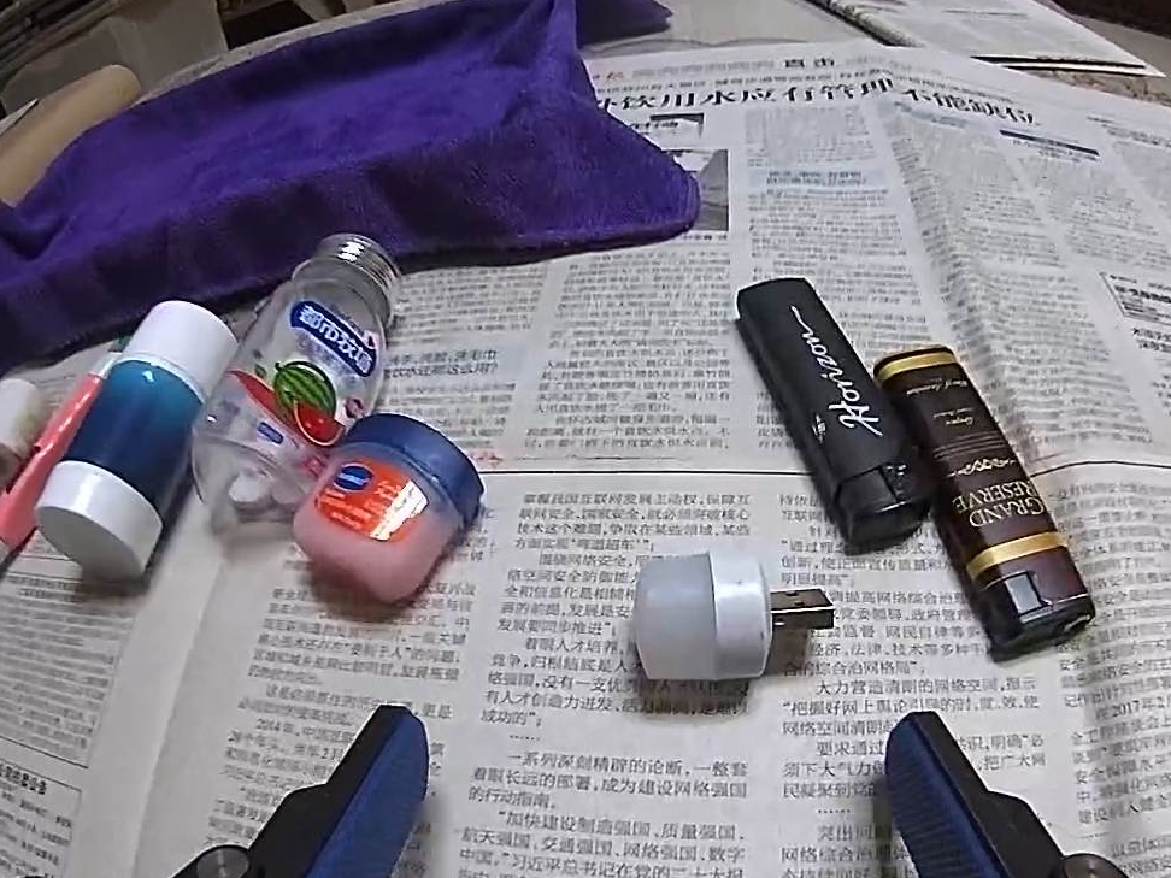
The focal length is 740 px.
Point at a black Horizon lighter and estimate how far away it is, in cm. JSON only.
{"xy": [853, 441], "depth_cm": 15.6}
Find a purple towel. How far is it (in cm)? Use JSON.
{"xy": [477, 175], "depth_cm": 20.4}
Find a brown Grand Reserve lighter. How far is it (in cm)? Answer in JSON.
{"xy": [1006, 544], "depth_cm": 14.0}
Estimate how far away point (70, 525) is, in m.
0.14
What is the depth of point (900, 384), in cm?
16.7
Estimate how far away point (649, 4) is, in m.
0.34
